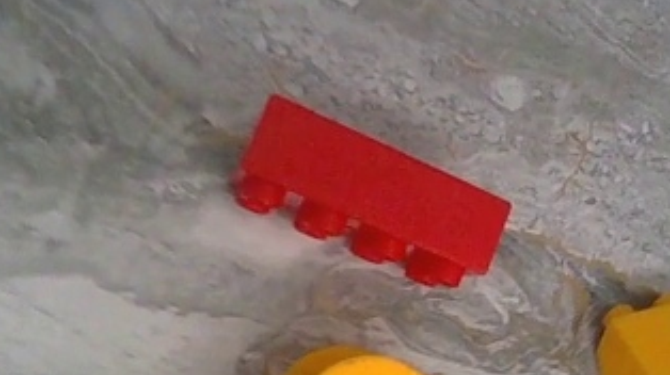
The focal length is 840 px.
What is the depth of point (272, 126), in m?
0.19
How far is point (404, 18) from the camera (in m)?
0.23
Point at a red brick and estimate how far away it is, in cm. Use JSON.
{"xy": [370, 192], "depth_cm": 19.4}
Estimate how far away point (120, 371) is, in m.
0.21
